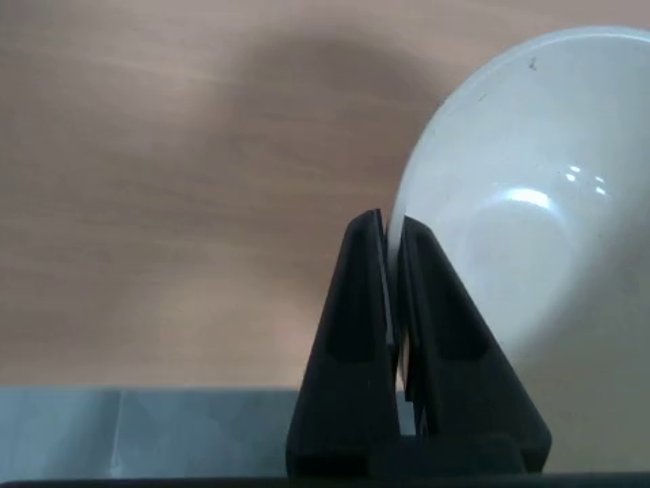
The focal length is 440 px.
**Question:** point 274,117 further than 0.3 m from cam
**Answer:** No.

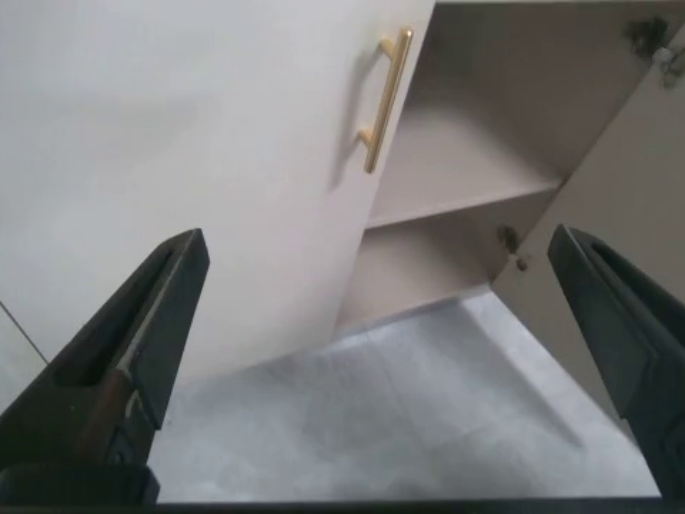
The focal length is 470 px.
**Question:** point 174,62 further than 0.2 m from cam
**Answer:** Yes.

